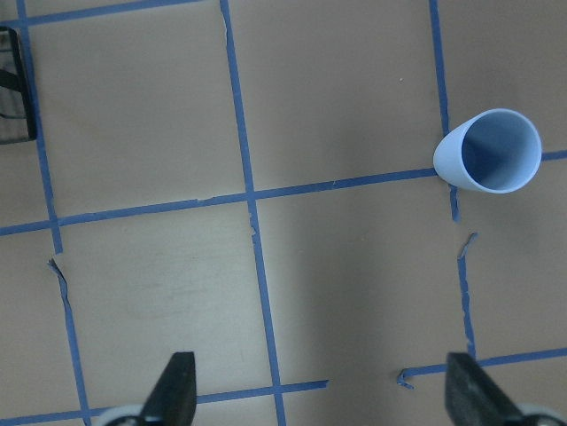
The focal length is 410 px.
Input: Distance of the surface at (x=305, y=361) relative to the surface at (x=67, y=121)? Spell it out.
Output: forty-one centimetres
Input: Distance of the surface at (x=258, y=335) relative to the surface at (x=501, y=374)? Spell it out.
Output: thirty centimetres
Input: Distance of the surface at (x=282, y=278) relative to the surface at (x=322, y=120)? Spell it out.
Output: twenty centimetres
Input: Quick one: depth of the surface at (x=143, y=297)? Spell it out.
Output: fifty centimetres
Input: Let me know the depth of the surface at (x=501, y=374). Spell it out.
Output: fifty centimetres
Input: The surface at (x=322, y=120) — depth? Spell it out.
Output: forty-nine centimetres
